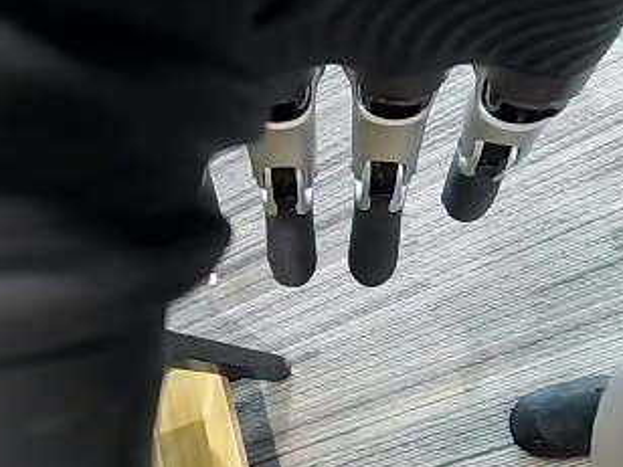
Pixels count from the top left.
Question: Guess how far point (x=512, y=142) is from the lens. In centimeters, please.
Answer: 14.5

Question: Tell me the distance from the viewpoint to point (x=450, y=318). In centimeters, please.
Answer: 57.1

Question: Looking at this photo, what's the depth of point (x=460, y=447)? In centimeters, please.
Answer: 53.7

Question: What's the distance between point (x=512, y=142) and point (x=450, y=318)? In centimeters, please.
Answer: 44.6

